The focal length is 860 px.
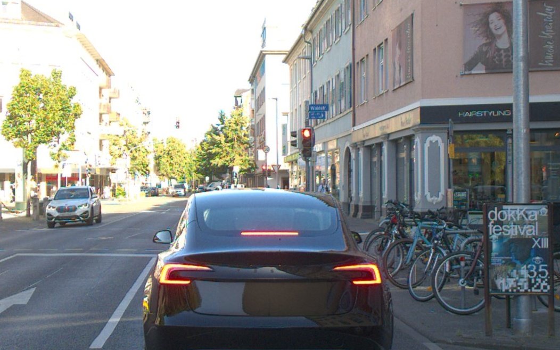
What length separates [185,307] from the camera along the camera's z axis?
5.62 meters

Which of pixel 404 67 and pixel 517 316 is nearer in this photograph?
pixel 517 316

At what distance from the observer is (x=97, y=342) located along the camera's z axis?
26.8ft

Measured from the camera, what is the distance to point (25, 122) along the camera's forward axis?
141 ft

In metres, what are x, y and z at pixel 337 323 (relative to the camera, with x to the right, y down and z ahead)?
(0.37, 0.93, 5.67)

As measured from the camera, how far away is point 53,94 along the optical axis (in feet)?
145

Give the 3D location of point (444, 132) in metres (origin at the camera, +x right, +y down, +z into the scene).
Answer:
(5.18, -1.29, 27.49)

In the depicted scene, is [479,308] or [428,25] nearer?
[479,308]

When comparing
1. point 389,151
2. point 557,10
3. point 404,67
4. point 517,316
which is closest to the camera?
point 517,316

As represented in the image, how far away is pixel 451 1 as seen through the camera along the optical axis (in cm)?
2748

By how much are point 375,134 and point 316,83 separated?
1912 cm

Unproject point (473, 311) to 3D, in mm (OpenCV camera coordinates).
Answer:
(2229, 1502, 10027)

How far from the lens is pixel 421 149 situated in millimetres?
27705

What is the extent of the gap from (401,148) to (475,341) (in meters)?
24.6

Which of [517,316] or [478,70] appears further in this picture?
[478,70]

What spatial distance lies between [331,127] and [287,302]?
4172 cm

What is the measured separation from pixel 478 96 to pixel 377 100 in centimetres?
803

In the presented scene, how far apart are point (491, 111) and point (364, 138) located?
1044cm

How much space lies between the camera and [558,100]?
26544 mm

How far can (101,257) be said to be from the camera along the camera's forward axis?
1785 cm

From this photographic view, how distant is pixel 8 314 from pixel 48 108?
35005mm

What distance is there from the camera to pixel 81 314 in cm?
1006

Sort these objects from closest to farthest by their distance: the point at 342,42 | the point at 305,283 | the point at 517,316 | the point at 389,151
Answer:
the point at 305,283 → the point at 517,316 → the point at 389,151 → the point at 342,42
